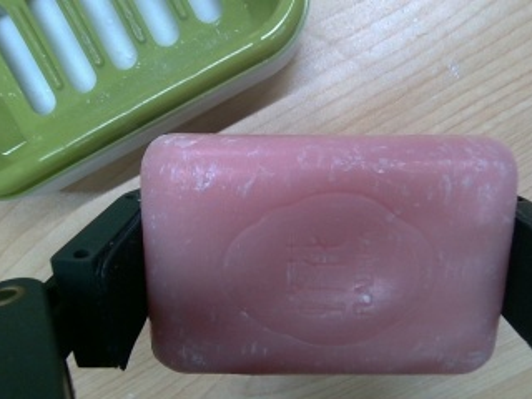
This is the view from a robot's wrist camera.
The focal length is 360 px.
- Find the true width of the pink soap bar.
1: 22.5 centimeters
2: 4.8 centimeters
3: 10.4 centimeters
4: 2.2 centimeters
- 2: 4.8 centimeters
- Need depth of the pink soap bar from the camera.
1: 6.8 centimeters
2: 11.5 centimeters
- 1: 6.8 centimeters
- How long is the pink soap bar in reality?
1: 15.1 centimeters
2: 1.7 centimeters
3: 7.2 centimeters
4: 3.5 centimeters
- 3: 7.2 centimeters
- Tell me the distance from the viewpoint to the green soap dish.
1: 8.2 centimeters
2: 5.1 centimeters
3: 13.1 centimeters
4: 21.0 centimeters
- 3: 13.1 centimeters
